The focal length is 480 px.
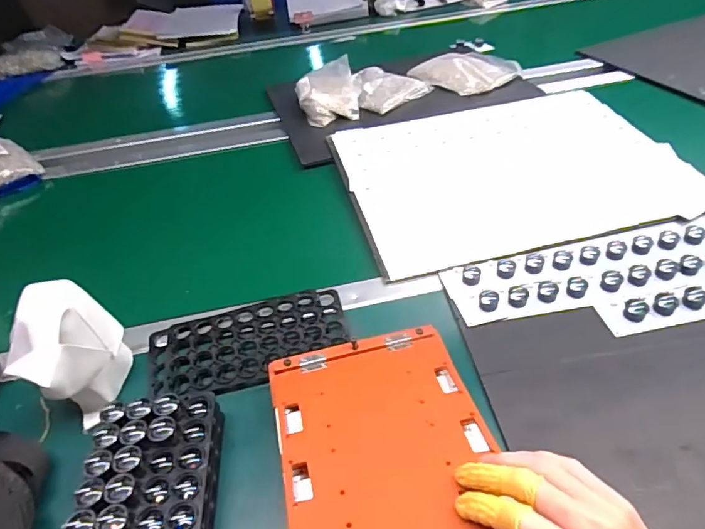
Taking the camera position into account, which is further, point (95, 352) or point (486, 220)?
point (486, 220)

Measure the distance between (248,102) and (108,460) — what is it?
1.166 metres

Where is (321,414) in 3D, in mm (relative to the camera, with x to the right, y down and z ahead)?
(-26, 126, 403)

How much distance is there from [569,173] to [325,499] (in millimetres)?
578

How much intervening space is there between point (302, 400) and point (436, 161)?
466mm

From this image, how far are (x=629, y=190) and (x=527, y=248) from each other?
193 mm

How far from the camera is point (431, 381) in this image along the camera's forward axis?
1.372 feet

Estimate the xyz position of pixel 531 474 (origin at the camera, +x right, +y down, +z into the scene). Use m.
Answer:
(0.112, 0.131, 0.298)

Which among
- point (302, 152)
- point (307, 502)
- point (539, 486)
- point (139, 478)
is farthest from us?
point (302, 152)

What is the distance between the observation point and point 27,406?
492 millimetres

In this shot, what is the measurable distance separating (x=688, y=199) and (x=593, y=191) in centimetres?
11.4

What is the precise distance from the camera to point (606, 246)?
56.5cm

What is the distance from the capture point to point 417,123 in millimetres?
816

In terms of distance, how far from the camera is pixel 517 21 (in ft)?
4.485

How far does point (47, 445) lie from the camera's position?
1.471 feet

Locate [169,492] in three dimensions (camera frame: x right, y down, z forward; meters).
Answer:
(-0.145, 0.180, 0.379)

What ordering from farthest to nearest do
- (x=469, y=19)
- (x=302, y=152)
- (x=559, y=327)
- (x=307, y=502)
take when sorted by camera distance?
(x=469, y=19)
(x=302, y=152)
(x=559, y=327)
(x=307, y=502)

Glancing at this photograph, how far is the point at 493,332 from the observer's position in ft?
1.646

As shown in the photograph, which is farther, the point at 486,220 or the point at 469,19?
the point at 469,19

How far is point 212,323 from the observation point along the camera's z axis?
546 mm

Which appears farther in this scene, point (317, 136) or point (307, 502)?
point (317, 136)

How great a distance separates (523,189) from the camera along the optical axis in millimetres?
696

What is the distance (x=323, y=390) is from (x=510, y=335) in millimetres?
206
